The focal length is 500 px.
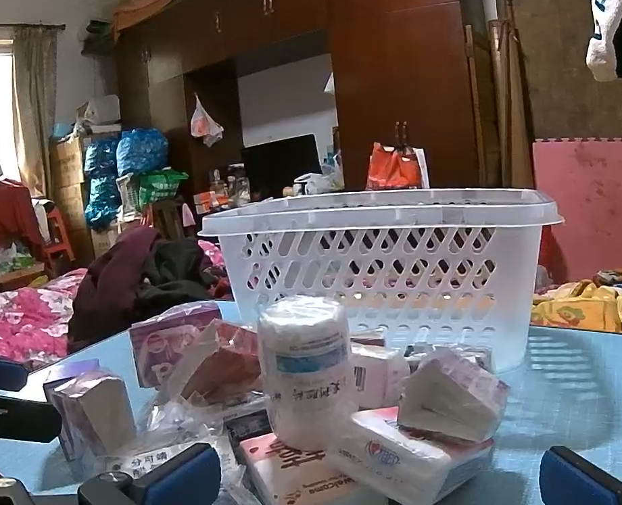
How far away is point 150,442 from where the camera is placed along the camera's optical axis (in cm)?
24.1

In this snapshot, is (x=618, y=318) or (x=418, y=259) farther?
(x=618, y=318)

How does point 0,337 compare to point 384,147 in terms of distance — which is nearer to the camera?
point 0,337

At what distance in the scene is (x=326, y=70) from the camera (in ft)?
10.704

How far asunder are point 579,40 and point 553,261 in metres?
1.325

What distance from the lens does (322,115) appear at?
335.4 centimetres

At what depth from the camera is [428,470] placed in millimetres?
180

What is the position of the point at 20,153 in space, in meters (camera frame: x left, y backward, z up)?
(2.266, -3.411, 0.837)

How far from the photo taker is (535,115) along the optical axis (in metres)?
2.652

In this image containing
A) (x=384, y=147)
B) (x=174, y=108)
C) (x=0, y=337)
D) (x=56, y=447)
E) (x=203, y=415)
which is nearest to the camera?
(x=203, y=415)

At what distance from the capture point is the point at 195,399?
0.898ft

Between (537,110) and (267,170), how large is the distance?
5.840 feet

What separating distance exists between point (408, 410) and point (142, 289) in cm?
123.2

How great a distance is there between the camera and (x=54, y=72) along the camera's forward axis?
141.13 inches

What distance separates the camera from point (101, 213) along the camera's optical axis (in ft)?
11.168

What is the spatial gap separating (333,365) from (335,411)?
0.023m

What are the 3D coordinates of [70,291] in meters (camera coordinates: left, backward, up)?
(0.987, -1.895, -0.126)

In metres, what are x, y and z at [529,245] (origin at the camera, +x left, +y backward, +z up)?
(-0.149, -0.325, 0.008)

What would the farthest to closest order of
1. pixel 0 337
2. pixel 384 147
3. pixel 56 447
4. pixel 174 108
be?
1. pixel 174 108
2. pixel 384 147
3. pixel 0 337
4. pixel 56 447

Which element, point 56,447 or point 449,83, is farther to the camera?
point 449,83

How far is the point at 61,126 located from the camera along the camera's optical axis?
359.8 cm

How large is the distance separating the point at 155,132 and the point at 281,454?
3.490 meters

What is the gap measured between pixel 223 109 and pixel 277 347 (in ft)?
11.916
